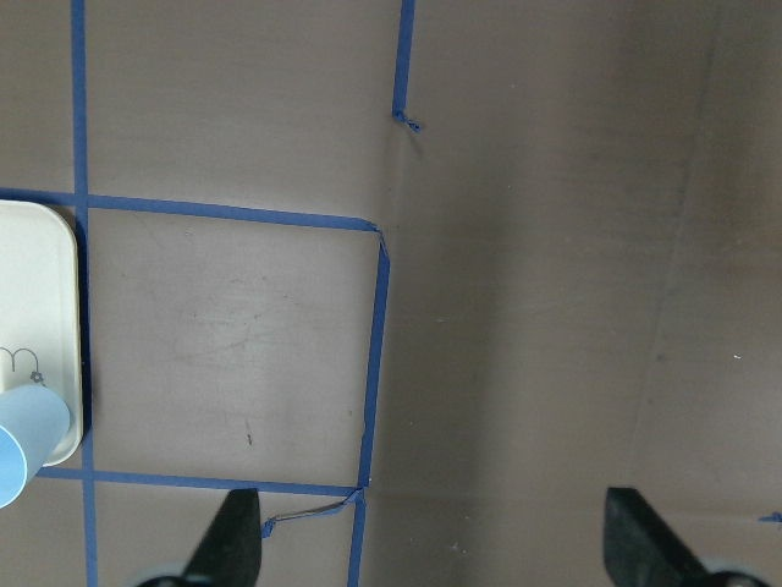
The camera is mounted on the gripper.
1. What distance is the cup from the camera at? Answer in cm. Leave out the unit.
43.0
2. Do you need to move left to be aligned with the cup?
yes
